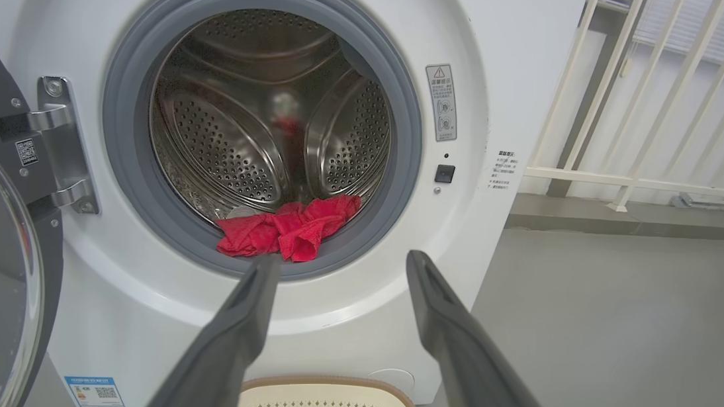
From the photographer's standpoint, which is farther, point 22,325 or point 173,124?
point 173,124

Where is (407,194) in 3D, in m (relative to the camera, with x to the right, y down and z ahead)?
(0.054, -0.010, 0.392)

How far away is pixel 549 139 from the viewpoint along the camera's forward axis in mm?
1401

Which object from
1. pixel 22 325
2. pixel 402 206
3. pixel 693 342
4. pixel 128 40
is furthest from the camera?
pixel 693 342

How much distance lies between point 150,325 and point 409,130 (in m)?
0.39

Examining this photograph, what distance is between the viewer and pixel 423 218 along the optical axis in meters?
0.41

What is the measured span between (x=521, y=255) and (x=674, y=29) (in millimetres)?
1067

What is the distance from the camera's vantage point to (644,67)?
4.200 feet

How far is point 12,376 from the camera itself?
0.18 m

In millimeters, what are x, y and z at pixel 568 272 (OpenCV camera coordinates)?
(681, 230, 1070)

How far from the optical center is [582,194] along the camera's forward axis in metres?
1.60

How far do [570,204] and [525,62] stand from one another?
145.4 cm

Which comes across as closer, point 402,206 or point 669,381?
point 402,206

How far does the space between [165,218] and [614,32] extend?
1.61 metres

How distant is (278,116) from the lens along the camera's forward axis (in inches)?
26.25

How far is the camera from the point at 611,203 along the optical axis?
1.56m

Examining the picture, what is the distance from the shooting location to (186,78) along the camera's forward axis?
23.64 inches

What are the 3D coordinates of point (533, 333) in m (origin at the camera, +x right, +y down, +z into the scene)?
(0.424, 0.325, 0.805)

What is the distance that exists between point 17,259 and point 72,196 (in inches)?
5.50

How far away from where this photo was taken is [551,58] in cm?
33.2

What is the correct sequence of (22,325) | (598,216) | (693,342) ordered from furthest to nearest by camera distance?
(598,216), (693,342), (22,325)

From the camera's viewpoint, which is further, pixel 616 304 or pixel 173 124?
pixel 616 304

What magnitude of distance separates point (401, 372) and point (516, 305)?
1.697 ft
